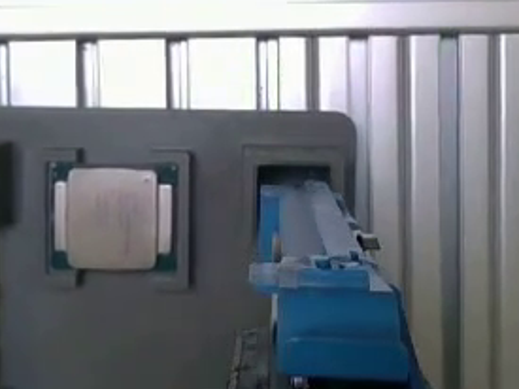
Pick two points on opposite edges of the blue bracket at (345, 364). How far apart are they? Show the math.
Actual span ~ 2.3 cm
Opposite edges: (270, 374), (414, 355)
Span in the image = sqrt((414 - 270)**2 + (374 - 355)**2) = 145 px
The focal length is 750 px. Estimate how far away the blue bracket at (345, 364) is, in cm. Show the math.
Distance from the camera = focal length * actual span / span in the image = 750 * 2.3 / 145 = 11.9 cm
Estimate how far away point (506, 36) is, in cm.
33.9
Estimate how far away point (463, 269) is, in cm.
33.5
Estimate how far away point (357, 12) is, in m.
0.334
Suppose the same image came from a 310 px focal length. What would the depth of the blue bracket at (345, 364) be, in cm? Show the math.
Distance from the camera = focal length * actual span / span in the image = 310 * 2.3 / 145 = 4.9 cm
